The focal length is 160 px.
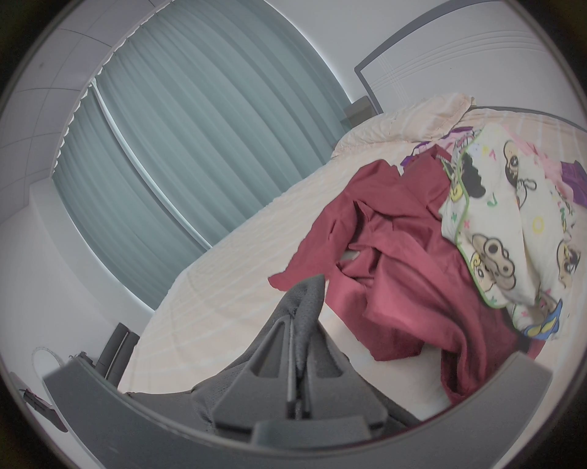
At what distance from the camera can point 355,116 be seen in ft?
3.343

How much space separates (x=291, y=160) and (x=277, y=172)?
152 mm

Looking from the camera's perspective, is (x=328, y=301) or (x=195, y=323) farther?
(x=195, y=323)

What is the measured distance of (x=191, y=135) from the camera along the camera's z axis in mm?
1005

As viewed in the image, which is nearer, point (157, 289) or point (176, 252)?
point (176, 252)

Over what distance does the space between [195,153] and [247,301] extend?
4.264 ft

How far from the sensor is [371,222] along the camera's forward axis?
20.8cm

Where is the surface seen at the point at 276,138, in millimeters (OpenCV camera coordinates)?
(-129, -767, 1134)

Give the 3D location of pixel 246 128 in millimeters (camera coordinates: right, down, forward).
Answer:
(-360, -829, 1063)

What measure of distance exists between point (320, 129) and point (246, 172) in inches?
28.62

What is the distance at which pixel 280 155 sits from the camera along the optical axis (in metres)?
1.196

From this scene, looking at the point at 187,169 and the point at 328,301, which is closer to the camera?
the point at 328,301

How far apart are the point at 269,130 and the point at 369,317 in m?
1.350

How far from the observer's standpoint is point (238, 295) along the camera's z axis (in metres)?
0.372

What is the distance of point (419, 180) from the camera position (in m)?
0.159

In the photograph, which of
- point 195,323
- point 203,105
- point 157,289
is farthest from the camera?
point 157,289

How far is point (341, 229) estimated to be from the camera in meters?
0.215

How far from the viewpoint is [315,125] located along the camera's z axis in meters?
1.138

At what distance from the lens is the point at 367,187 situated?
0.695 feet

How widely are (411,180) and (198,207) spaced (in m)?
1.486

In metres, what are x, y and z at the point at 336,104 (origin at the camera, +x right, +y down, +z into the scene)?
(0.375, -1.119, 1.095)

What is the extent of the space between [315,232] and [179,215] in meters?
1.426

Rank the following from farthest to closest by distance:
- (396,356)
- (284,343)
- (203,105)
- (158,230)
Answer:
(158,230), (203,105), (396,356), (284,343)
